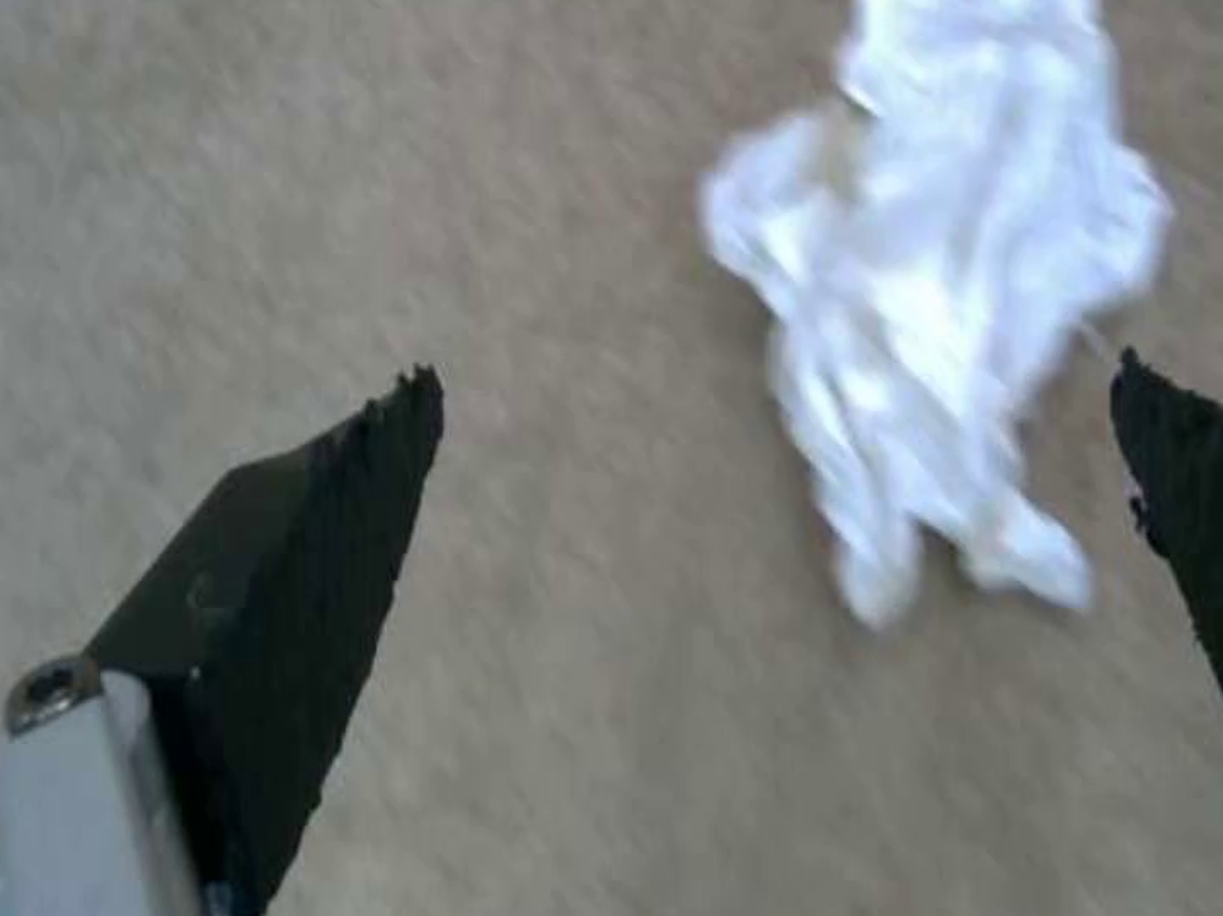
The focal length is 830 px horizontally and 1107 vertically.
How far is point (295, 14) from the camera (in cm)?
23.0
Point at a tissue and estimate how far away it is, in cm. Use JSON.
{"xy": [937, 285], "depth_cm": 20.2}
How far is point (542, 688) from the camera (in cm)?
20.6
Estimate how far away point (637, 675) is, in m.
0.20
